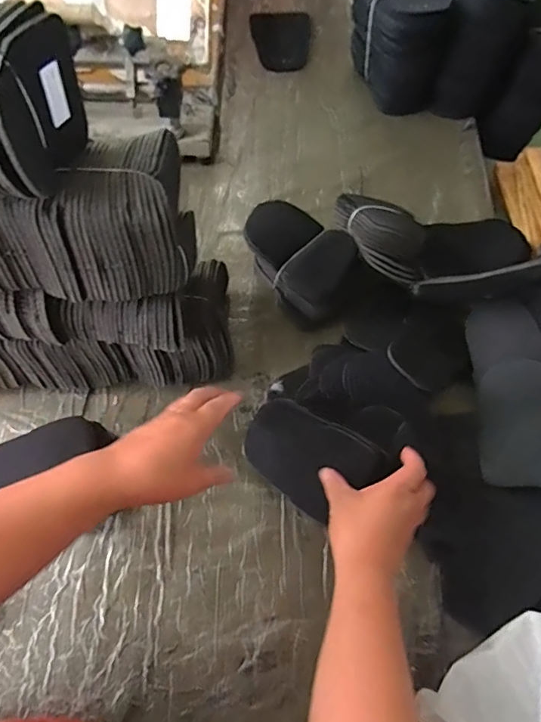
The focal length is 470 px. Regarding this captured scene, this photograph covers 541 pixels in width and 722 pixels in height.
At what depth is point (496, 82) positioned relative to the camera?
0.75 meters

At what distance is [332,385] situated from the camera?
55.4cm

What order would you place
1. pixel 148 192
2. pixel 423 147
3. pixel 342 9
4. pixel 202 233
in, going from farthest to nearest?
pixel 342 9 → pixel 423 147 → pixel 202 233 → pixel 148 192

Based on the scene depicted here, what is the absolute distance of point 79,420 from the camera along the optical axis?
49.4 centimetres

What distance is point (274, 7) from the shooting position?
878mm

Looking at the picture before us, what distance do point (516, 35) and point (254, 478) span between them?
27.92 inches

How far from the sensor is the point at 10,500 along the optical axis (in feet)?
1.09

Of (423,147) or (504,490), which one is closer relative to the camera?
(504,490)

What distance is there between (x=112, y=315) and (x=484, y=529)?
0.45m

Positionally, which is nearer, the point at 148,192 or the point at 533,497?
the point at 148,192

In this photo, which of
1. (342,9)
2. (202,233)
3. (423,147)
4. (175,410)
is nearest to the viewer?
(175,410)

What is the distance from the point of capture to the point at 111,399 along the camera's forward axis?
57.8cm

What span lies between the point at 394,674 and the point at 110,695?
0.929ft

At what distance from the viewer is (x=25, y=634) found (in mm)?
459

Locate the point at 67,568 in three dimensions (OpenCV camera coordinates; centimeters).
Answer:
(-21.9, 22.5, 48.9)

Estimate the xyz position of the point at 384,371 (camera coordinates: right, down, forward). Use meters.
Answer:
(0.128, 0.013, 0.547)

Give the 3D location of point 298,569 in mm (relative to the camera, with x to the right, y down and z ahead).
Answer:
(30, 226, 505)

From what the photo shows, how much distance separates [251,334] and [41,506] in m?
0.36

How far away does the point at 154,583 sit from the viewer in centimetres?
49.0

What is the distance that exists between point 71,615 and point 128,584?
0.06m

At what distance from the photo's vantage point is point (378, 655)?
0.35m

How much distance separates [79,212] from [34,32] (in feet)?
0.39

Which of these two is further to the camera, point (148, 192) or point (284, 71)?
point (284, 71)
